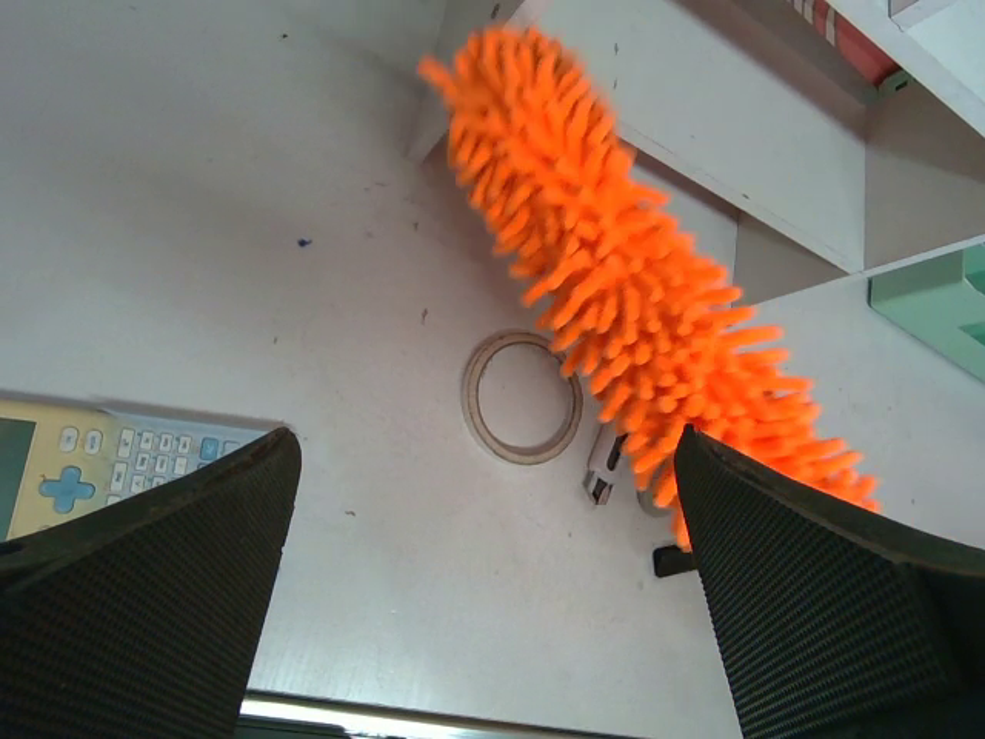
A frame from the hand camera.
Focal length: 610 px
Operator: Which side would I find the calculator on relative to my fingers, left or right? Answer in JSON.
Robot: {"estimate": "left"}
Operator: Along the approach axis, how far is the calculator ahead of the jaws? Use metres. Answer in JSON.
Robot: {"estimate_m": 0.068}
